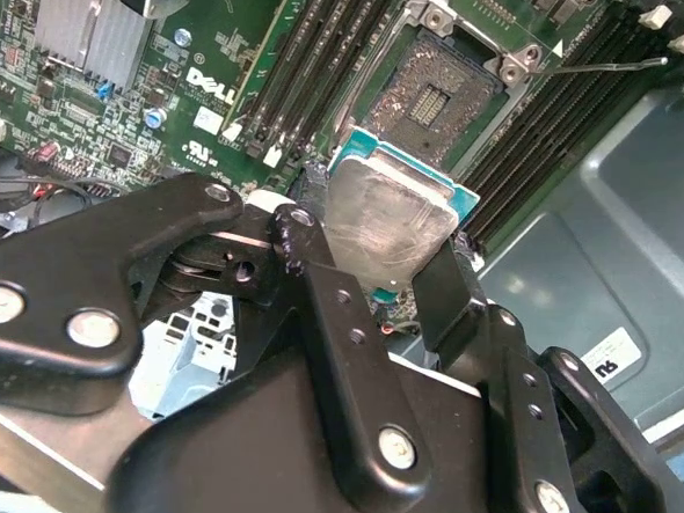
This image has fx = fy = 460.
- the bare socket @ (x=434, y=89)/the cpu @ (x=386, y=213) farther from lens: the bare socket
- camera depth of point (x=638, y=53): 217 mm
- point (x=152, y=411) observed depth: 261 mm
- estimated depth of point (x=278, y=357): 77 mm
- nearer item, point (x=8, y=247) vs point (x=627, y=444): point (x=8, y=247)
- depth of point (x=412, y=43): 217 mm
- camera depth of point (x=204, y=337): 319 mm
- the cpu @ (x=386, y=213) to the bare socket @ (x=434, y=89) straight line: 118 mm
